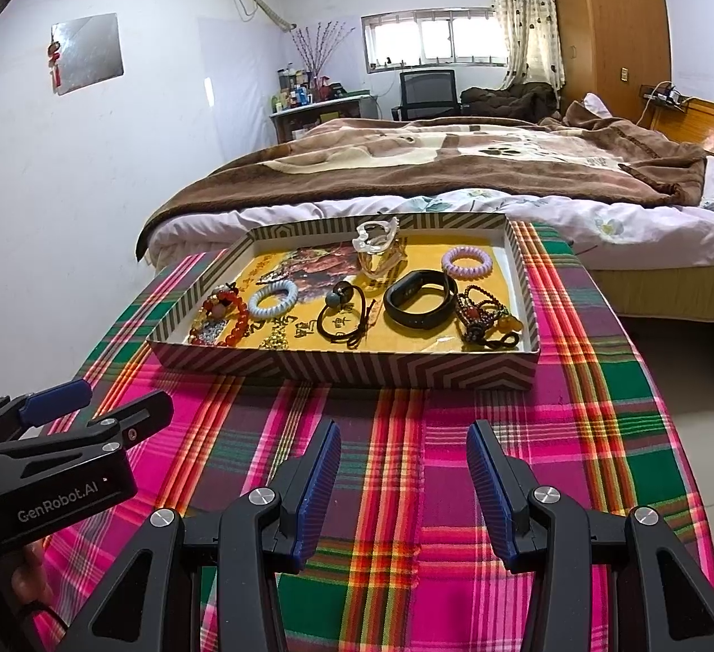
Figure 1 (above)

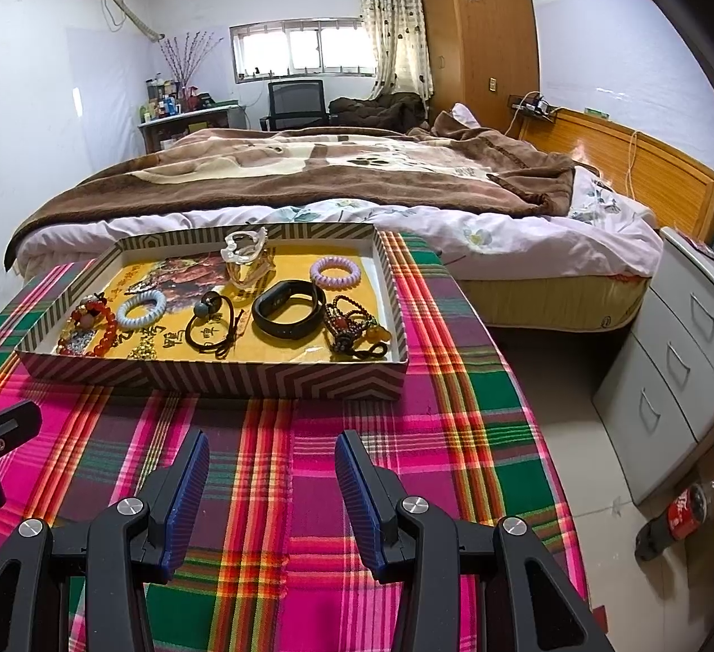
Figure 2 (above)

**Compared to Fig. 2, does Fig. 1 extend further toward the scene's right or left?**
left

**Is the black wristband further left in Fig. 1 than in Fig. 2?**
no

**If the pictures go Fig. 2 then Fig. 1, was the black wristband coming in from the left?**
yes

